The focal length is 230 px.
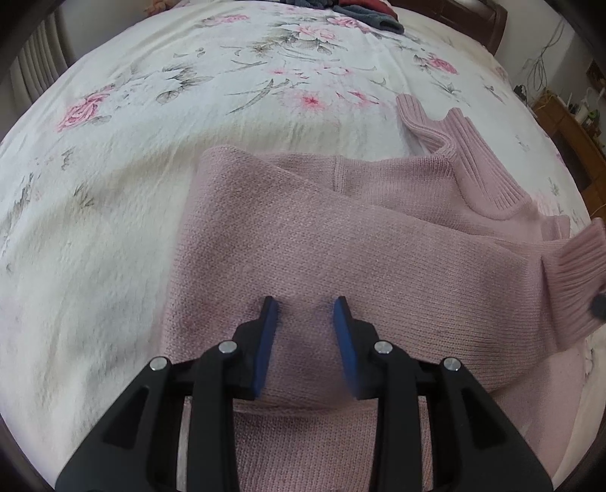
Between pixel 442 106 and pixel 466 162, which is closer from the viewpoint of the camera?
pixel 466 162

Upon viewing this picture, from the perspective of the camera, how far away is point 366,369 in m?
0.07

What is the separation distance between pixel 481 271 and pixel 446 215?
51mm

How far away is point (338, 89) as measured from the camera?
208 millimetres

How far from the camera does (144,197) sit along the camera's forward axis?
124 millimetres

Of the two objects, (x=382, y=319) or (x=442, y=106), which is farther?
(x=442, y=106)

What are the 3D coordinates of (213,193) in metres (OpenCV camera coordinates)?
(-0.050, -0.030, 0.117)

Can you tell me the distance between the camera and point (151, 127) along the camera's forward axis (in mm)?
147

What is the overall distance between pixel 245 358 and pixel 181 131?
168 millimetres

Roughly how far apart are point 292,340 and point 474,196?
20.5 centimetres

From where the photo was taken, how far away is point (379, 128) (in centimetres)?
19.1

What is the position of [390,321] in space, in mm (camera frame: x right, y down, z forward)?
(46, 40, 116)

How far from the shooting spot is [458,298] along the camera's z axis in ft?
0.41

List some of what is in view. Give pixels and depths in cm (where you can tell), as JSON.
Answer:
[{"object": "ribbed collar", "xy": [435, 125]}, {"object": "pink knitted sweater", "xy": [303, 235], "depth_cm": 12.7}, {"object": "bedspread", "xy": [151, 113], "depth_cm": 15.7}]

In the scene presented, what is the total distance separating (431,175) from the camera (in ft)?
0.50

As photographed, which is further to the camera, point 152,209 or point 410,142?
point 410,142

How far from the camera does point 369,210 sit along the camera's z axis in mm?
144

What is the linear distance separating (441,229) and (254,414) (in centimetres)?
16.5
